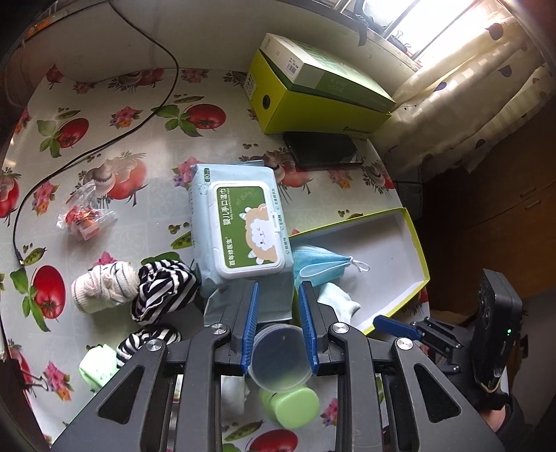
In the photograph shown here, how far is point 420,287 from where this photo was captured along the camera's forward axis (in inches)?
12.55

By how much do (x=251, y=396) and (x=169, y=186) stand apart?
0.280 meters

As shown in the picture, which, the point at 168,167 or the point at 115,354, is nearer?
the point at 115,354

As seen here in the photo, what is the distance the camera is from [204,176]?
205mm

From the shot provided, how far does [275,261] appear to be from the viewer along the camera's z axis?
194 mm

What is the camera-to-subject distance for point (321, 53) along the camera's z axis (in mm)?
277

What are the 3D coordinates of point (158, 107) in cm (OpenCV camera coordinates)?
(-19.8, -21.1, 27.2)

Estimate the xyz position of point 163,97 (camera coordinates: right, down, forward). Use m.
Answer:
(-0.201, -0.240, 0.284)

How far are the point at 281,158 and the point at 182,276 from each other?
236mm

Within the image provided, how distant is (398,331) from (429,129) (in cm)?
48.1

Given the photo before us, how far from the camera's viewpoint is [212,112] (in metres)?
0.309

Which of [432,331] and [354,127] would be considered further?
[354,127]

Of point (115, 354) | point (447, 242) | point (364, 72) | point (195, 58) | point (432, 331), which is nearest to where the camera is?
point (115, 354)

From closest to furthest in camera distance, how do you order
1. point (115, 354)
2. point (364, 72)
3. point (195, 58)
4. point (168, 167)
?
point (115, 354) → point (168, 167) → point (195, 58) → point (364, 72)

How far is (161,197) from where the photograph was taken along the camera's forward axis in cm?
23.7

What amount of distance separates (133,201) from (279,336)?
8.97 inches

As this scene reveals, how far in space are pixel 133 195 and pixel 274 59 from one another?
0.283 metres

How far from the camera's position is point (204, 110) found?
30.4 cm

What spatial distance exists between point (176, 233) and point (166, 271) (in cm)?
6.5

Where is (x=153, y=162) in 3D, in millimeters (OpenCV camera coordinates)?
(-167, -96, 245)

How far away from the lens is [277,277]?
200 millimetres

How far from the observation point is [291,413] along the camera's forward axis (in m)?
0.155

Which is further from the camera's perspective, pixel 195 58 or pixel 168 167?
pixel 195 58
